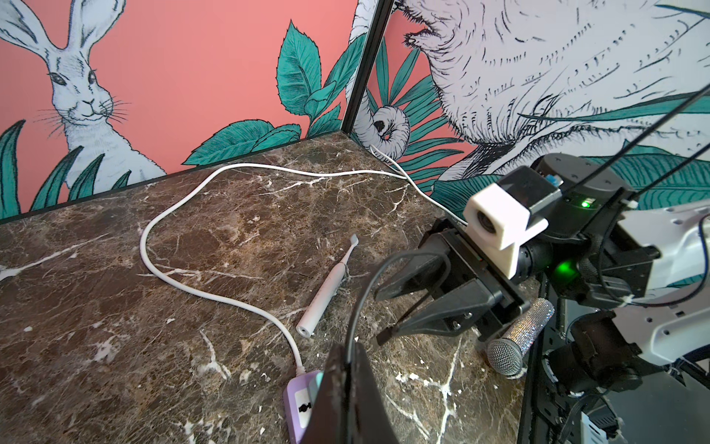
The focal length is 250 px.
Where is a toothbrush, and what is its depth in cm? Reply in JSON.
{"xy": [311, 316], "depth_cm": 37.0}
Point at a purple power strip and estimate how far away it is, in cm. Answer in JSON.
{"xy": [297, 398], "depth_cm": 28.9}
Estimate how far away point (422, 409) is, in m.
0.351
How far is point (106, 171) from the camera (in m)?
0.447
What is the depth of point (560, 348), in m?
0.434
